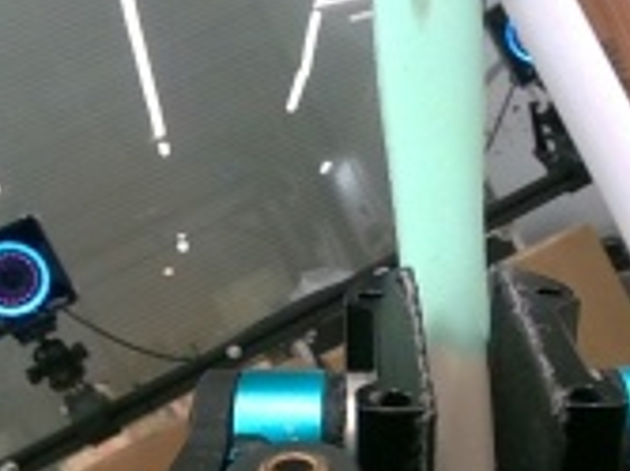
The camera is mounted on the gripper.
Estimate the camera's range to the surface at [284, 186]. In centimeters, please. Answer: 273 cm.
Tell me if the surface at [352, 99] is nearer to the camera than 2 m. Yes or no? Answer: No.
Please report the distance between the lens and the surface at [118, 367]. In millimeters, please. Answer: 2555 mm.
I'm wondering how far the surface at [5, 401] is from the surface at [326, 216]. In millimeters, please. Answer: 1146 mm.
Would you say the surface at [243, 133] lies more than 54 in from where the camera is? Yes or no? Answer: Yes.
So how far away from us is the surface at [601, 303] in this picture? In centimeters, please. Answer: 200 cm.
